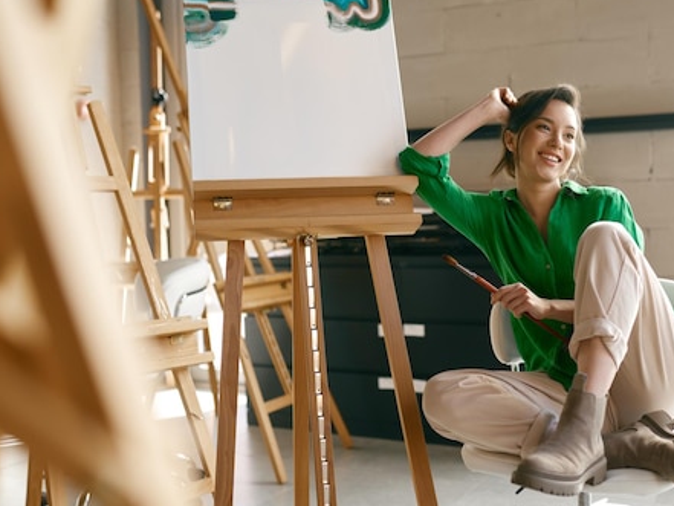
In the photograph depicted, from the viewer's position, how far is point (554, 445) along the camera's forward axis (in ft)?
5.26

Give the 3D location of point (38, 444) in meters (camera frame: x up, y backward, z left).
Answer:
(-0.05, -0.25, 0.08)

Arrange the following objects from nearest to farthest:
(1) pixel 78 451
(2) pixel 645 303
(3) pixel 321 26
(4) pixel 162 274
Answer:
(1) pixel 78 451
(2) pixel 645 303
(3) pixel 321 26
(4) pixel 162 274

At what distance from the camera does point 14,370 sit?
261mm

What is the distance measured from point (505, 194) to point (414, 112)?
6.06 ft

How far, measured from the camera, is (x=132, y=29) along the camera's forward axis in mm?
4807

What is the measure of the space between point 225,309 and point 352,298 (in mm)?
1637

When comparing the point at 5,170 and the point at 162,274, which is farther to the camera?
the point at 162,274

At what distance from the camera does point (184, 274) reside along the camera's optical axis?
130 inches

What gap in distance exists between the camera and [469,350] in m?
3.34

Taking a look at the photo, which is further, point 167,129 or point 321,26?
point 167,129

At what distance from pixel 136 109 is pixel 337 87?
115 inches

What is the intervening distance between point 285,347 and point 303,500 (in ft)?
5.39

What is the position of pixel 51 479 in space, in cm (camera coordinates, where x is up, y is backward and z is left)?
(-53, -216, 67)

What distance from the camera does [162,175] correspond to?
378 centimetres

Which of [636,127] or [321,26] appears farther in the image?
[636,127]

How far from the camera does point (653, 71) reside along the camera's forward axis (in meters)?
3.42

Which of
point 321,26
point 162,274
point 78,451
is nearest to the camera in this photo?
point 78,451

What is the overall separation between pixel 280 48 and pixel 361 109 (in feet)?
0.75

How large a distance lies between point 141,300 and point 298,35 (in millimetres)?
1913

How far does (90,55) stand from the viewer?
468cm

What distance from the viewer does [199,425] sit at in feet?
7.62

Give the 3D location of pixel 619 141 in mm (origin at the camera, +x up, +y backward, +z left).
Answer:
(429, -3479, -1087)
